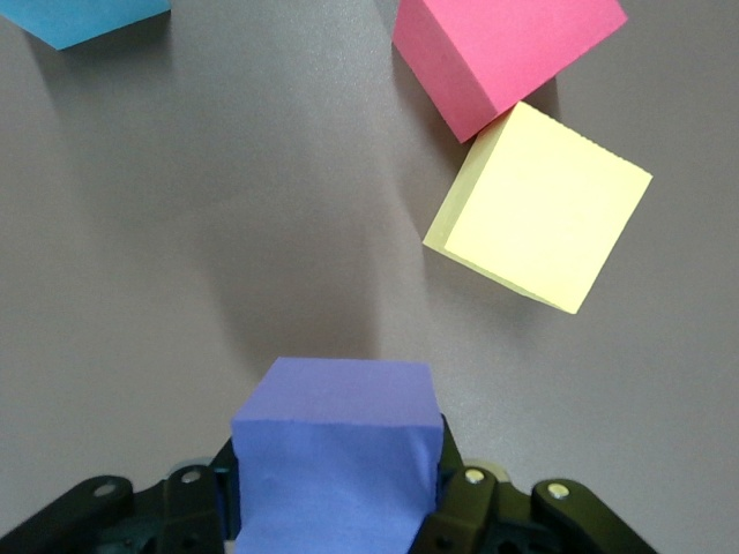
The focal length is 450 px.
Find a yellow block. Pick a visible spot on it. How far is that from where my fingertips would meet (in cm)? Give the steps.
Where the fingertips would meet: pixel (345, 451), depth ≈ 16.4 cm
Yellow block: pixel (537, 208), depth ≈ 17.3 cm
Ahead = object depth − fingertip depth = 17.3 − 16.4 = 0.9 cm
Right of the fingertips ≈ 7.4 cm
Down from the fingertips ≈ -9.1 cm
Total distance = √(ahead² + right² + down²) = √(0.9² + 7.4² + (-9.1)²) = 11.8 cm
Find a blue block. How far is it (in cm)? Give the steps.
Position in the image: (340, 438)
Opposite edges: (237, 455), (439, 455)
Apparent span = 439 − 237 = 202 px
Actual span ≈ 5.6 cm
Depth = focal length × actual span ÷ apparent span = 450 × 5.6 ÷ 202 = 12.5 cm
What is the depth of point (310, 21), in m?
0.216
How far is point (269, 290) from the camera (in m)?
0.231
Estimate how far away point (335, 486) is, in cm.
12.1
